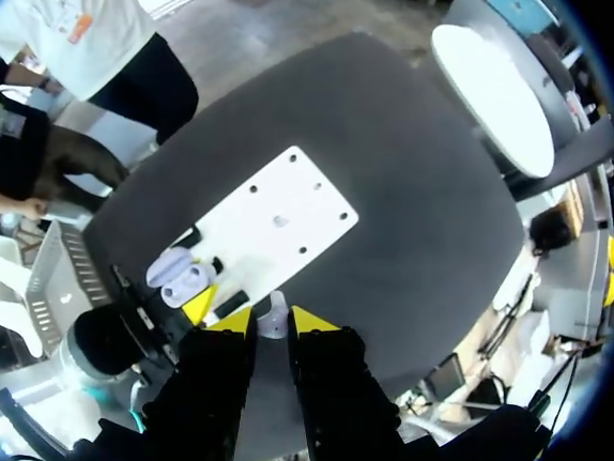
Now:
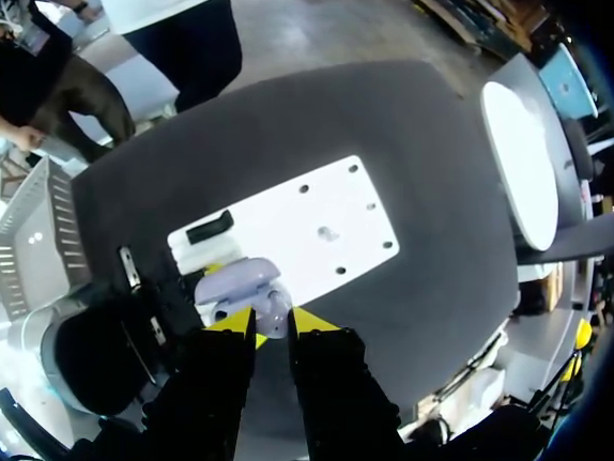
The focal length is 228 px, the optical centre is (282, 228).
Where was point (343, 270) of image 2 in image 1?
[305, 249]
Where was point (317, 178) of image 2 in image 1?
[262, 176]
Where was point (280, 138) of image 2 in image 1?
[227, 153]
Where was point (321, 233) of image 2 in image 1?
[276, 222]
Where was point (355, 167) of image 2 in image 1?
[294, 156]
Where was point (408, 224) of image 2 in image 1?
[362, 191]
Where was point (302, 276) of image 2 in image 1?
[270, 262]
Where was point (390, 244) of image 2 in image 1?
[346, 214]
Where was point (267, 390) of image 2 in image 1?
[270, 371]
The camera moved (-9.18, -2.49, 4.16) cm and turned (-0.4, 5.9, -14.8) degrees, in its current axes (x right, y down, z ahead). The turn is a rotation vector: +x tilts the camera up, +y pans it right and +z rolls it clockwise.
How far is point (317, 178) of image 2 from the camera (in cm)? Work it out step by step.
In image 1: (262, 176)
Lens distortion: small
With the camera's turn undone = (262, 176) rotated by (0.4, -5.9, 14.8) degrees = (253, 167)
Disparity in x = 253 - 317 = -64 px
Pixels from centre = 253 - 282 = -29 px
Depth = (focal length × move right - pixels from centre × move ahead) / disparity = (228 × (-9.18) - (-29) × 4.16) / (-64) = (-2093.04 - (-120.64)) / (-64) = -1972.4 / (-64) = 30.8 cm
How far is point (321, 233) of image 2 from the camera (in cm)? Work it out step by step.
In image 1: (276, 222)
Lens distortion: small
With the camera's turn undone = (276, 222) rotated by (0.4, -5.9, 14.8) degrees = (255, 216)
Disparity in x = 255 - 321 = -66 px
Pixels from centre = 255 - 282 = -27 px
Depth = (focal length × move right - pixels from centre × move ahead) / disparity = (228 × (-9.18) - (-27) × 4.16) / (-66) = (-2093.04 - (-112.32)) / (-66) = -1980.72 / (-66) = 30.0 cm
